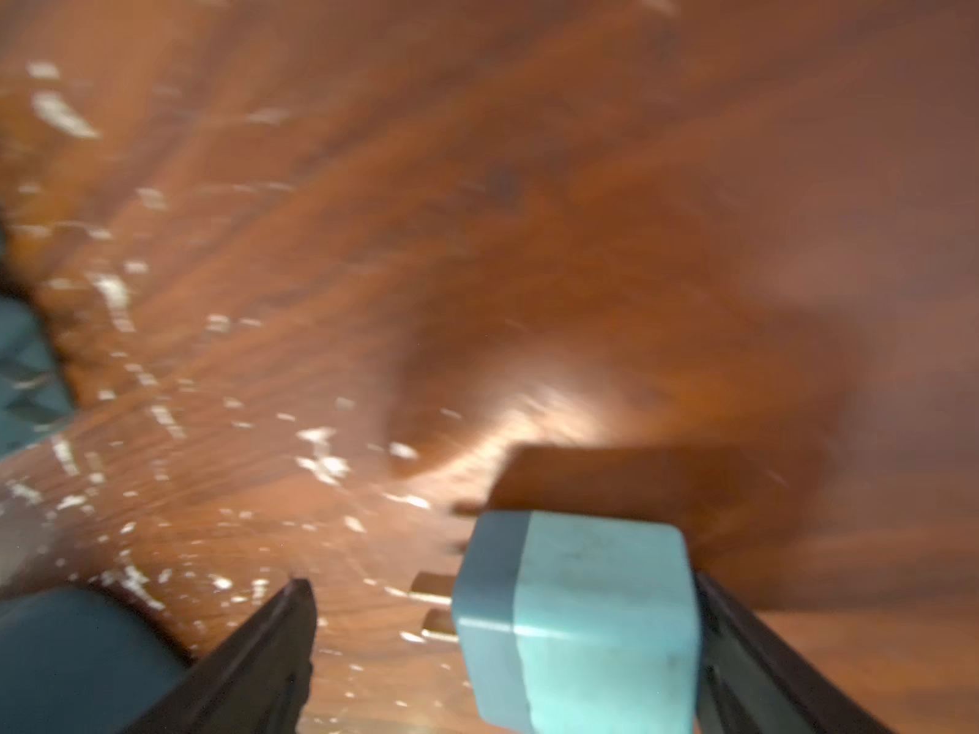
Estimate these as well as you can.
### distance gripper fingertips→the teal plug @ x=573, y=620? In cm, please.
2.7

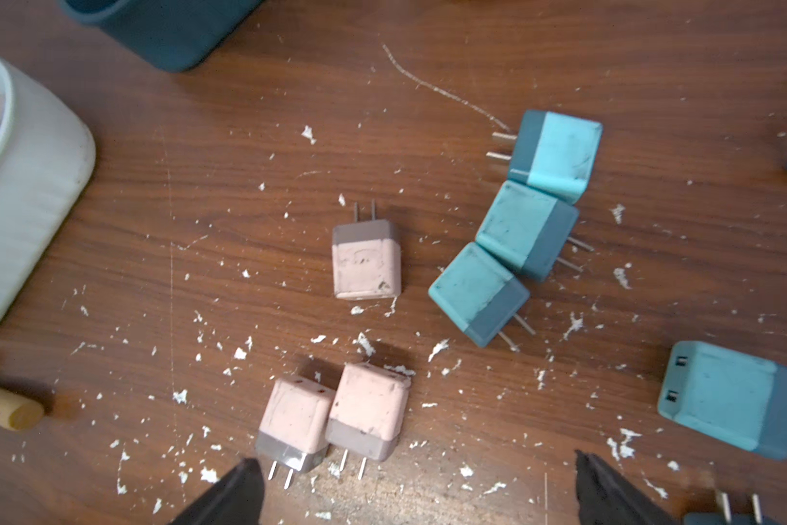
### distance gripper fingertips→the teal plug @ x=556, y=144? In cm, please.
18.2

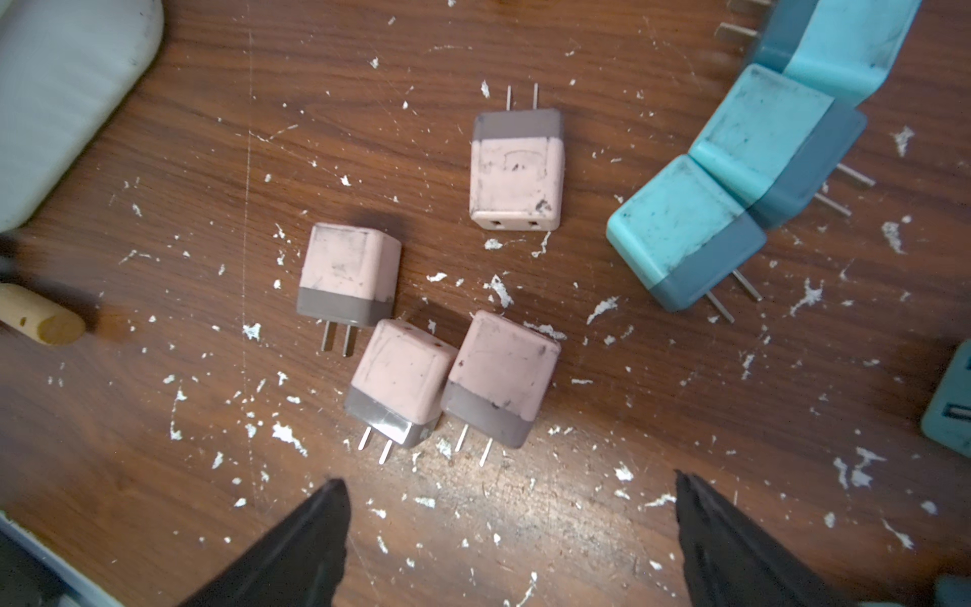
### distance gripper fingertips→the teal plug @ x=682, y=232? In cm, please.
11.2

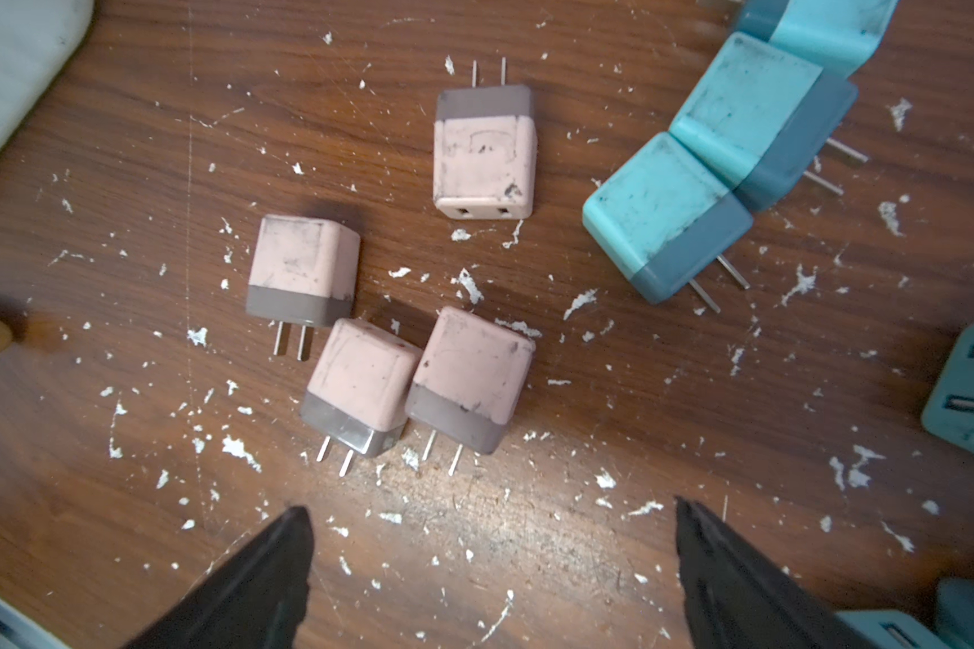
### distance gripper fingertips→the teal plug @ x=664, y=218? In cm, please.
11.4

